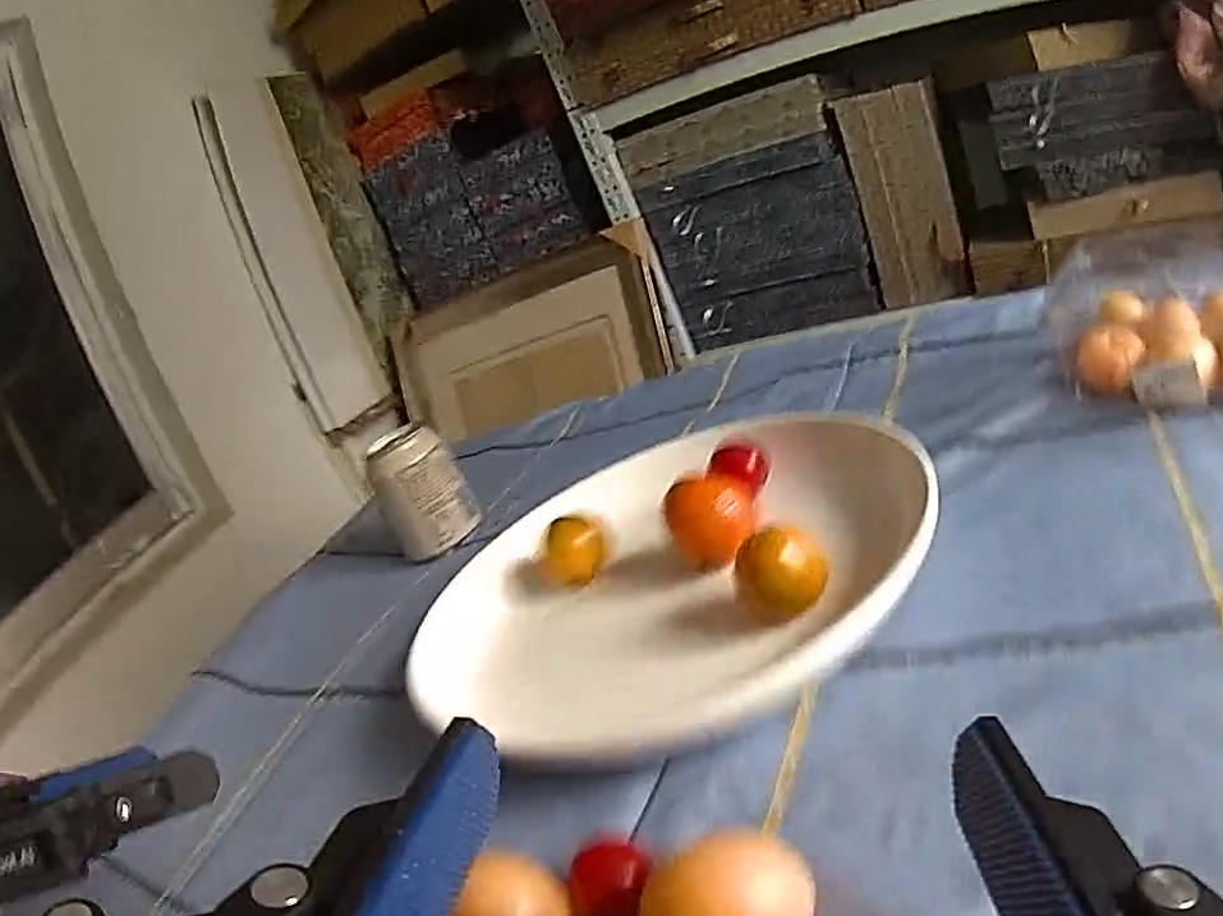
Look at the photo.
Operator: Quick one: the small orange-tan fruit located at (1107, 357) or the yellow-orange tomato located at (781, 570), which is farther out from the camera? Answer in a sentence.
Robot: In this photo, of the yellow-orange tomato located at (781, 570) and the small orange-tan fruit located at (1107, 357), the more distant one is the small orange-tan fruit.
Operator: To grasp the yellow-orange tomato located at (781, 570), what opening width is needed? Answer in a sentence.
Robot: The real-world width of the yellow-orange tomato located at (781, 570) is close to 38mm.
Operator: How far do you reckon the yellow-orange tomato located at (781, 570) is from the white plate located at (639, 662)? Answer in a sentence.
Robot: From the yellow-orange tomato located at (781, 570) to the white plate located at (639, 662) it is 79mm.
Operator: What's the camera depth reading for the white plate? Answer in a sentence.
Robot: The range from the camera to the white plate is 343mm.
